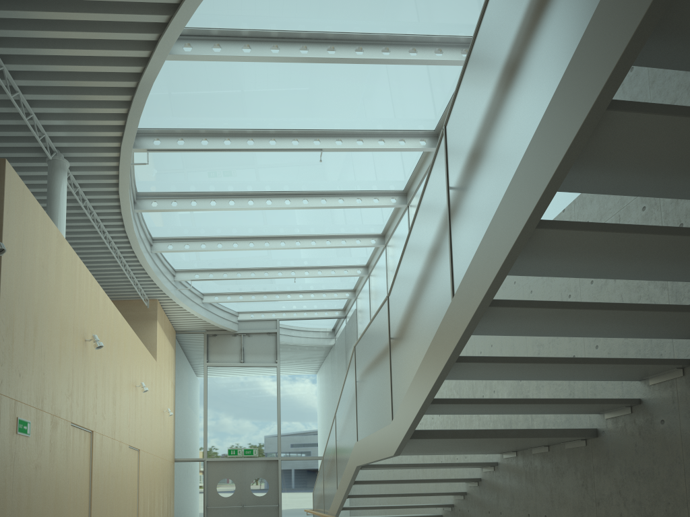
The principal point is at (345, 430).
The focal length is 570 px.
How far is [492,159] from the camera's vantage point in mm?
2480

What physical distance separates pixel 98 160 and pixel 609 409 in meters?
6.67

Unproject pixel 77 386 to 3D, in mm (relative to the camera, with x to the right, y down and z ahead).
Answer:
(-3245, -529, 6936)

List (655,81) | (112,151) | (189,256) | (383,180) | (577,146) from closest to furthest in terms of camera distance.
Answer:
(577,146)
(655,81)
(112,151)
(383,180)
(189,256)

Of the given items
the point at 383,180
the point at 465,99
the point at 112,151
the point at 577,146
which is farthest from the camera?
the point at 383,180

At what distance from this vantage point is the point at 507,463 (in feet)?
19.4

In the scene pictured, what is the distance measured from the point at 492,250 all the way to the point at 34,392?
485 centimetres

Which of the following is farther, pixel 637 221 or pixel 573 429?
pixel 573 429

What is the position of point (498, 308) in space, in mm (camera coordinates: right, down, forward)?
(735, -581, 2745)

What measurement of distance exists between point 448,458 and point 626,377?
4085mm

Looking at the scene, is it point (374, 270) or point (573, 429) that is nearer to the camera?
point (573, 429)

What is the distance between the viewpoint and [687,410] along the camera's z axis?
3.44 meters

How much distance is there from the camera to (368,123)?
7.68m

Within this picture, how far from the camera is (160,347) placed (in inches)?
513

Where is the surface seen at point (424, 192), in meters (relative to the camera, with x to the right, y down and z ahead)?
(0.48, -1.44, 3.47)

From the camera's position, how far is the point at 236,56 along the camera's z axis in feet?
19.5

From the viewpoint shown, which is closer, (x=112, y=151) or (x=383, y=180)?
(x=112, y=151)

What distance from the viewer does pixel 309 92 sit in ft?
22.8

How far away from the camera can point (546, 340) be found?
16.8 ft

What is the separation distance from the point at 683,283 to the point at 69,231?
8.74 metres

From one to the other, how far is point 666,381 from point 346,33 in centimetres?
501

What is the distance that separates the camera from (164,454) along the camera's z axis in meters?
13.6

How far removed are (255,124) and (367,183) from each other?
2.40 metres
